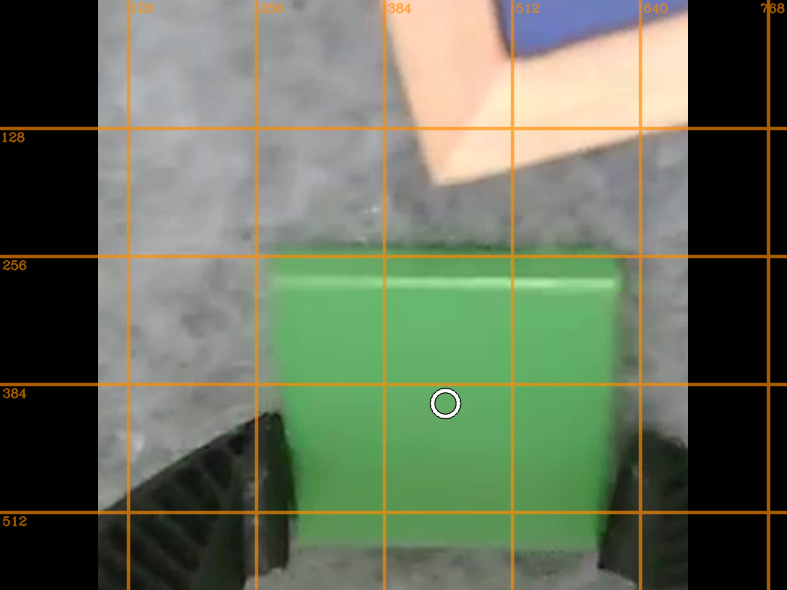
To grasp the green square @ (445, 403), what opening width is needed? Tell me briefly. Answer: Just about 1.6 inches.
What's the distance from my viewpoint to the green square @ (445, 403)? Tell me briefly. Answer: The camera is 4.7 inches from the green square @ (445, 403).
